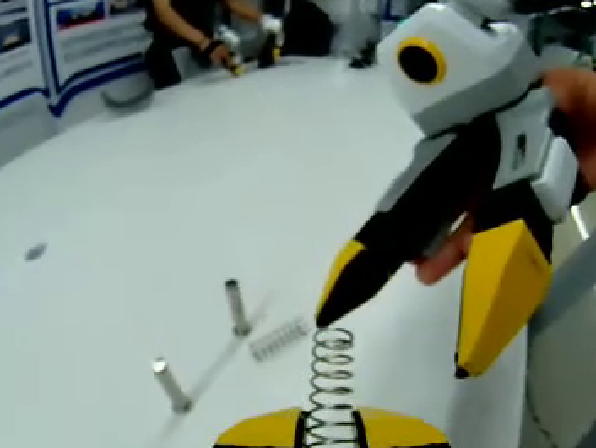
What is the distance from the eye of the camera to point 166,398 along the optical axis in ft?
0.805

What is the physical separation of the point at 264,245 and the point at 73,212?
13.30 inches

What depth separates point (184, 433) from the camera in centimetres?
22.1

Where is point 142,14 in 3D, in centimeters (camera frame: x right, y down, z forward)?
(-113.7, -151.2, 209.1)

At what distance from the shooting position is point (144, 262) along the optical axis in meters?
0.385

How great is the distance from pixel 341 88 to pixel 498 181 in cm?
101.1

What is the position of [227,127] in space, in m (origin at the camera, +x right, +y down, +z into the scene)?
(-0.158, -0.213, 0.765)

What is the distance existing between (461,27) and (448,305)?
0.256 meters

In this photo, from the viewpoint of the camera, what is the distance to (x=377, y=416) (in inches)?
3.66

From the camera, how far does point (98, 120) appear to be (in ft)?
3.145

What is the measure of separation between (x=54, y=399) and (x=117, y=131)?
0.765 m

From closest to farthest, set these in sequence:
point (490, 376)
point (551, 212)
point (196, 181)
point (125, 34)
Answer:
point (551, 212) < point (490, 376) < point (196, 181) < point (125, 34)

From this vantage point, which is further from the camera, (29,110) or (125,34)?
(125,34)

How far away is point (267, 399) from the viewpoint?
0.245 meters

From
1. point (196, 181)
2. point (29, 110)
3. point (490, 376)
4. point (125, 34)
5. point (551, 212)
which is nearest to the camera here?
point (551, 212)

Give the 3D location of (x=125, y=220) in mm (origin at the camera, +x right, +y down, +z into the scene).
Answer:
(-242, -7, 463)

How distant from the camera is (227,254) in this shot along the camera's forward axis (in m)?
0.394

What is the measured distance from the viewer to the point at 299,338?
0.294 meters

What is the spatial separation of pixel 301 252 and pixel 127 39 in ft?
8.076

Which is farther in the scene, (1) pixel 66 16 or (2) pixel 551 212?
(1) pixel 66 16

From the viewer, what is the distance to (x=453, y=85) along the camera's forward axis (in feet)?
0.508

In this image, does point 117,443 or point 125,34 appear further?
point 125,34

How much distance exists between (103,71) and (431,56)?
2493 mm
